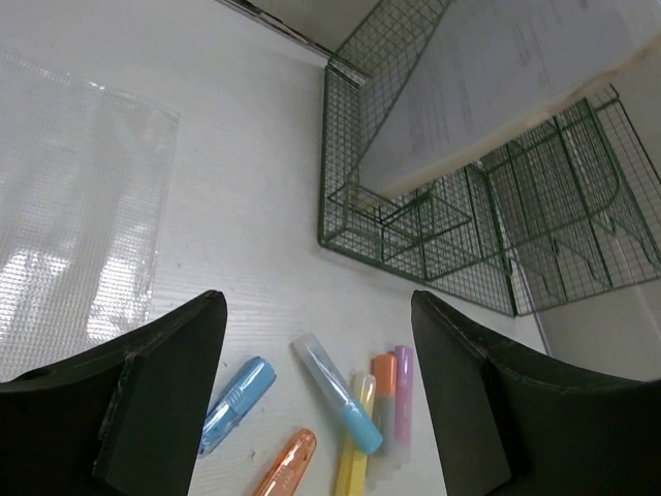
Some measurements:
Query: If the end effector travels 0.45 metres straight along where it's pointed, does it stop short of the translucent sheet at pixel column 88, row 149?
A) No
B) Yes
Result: A)
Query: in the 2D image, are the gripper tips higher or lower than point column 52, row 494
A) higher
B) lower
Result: A)
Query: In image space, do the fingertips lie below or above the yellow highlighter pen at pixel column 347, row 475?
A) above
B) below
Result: A)
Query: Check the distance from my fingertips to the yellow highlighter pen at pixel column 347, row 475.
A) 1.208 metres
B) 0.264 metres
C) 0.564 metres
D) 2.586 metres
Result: B)
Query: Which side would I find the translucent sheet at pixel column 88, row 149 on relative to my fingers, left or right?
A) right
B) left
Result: B)
